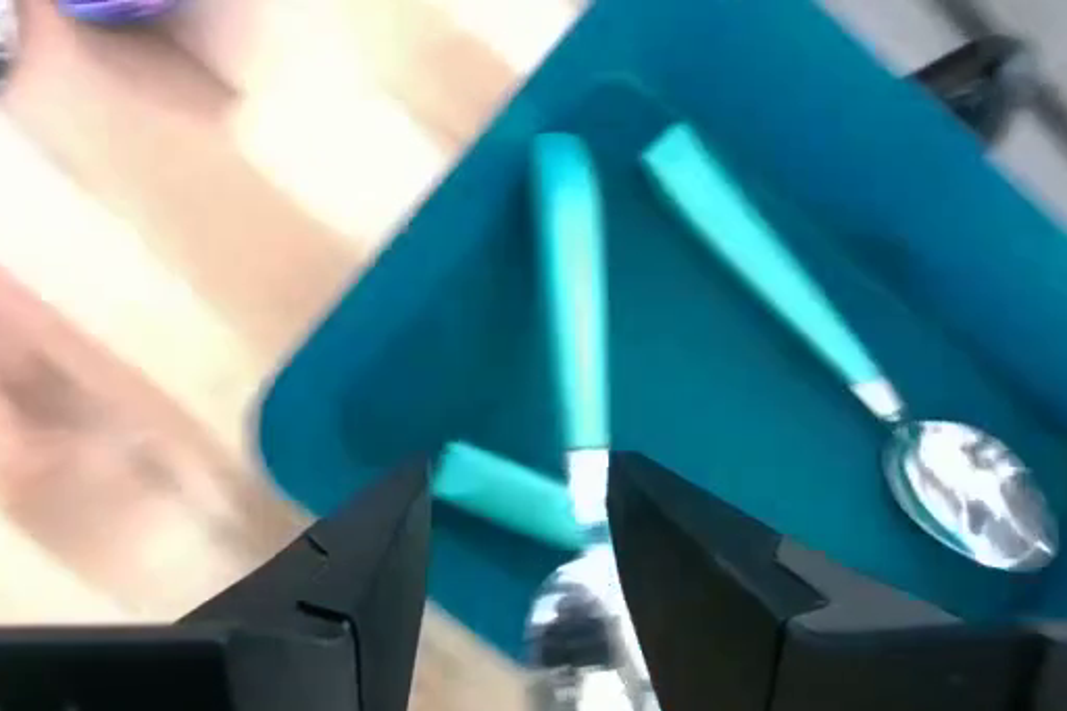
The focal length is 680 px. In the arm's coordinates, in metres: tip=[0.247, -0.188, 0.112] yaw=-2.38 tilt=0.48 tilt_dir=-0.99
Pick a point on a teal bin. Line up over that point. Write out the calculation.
Teal bin: at (997, 322)
Spot straight below the gripper: (477, 470)
Error right in the image ≈ 0.177 m
Error up in the image ≈ 0.049 m
Image right, in the arm's axes = (cos(yaw), sin(yaw)) = (cos(-2.38), sin(-2.38)) = (-0.724, -0.690)
Image up, in the arm's axes = (-sin(yaw), cos(yaw)) = (0.690, -0.724)
Move = error right × image right + error up × image up = 0.177 × (-0.724, -0.690) + 0.049 × (0.690, -0.724) = (-0.094, -0.158) m
Goal = tip + move = (0.247, -0.188) + (-0.094, -0.158) = (0.153, -0.346) m
Length of the move = √((-0.094)² + (-0.158)²) = 0.184 m
Lined up before the move (within 0.02 m)? 0.184 ≥ 0.02, so no
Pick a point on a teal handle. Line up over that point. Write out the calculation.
Teal handle: at (565, 188)
Spot straight below the gripper: (477, 470)
Error right in the image ≈ 0.026 m
Error up in the image ≈ 0.085 m
Image right, in the arm's axes = (cos(yaw), sin(yaw)) = (cos(-2.38), sin(-2.38)) = (-0.724, -0.690)
Image up, in the arm's axes = (-sin(yaw), cos(yaw)) = (0.690, -0.724)
Move = error right × image right + error up × image up = 0.026 × (-0.724, -0.690) + 0.085 × (0.690, -0.724) = (0.040, -0.079) m
Goal = tip + move = (0.247, -0.188) + (0.040, -0.079) = (0.287, -0.267) m
Length of the move = √(0.040² + (-0.079)²) = 0.089 m
Lined up before the move (within 0.02 m)? 0.089 ≥ 0.02, so no
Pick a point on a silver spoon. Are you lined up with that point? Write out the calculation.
Silver spoon: at (968, 493)
Spot straight below the gripper: (477, 470)
Error right in the image ≈ 0.176 m
Error up in the image ≈ -0.009 m
Image right, in the arm's axes = (cos(yaw), sin(yaw)) = (cos(-2.38), sin(-2.38)) = (-0.724, -0.690)
Image up, in the arm's axes = (-sin(yaw), cos(yaw)) = (0.690, -0.724)
Move = error right × image right + error up × image up = 0.176 × (-0.724, -0.690) + (-0.009) × (0.690, -0.724) = (-0.134, -0.115) m
Goal = tip + move = (0.247, -0.188) + (-0.134, -0.115) = (0.113, -0.303) m
Length of the move = √((-0.134)² + (-0.115)²) = 0.177 m
Lined up (within 0.02 m)? 0.177 ≥ 0.02, so no
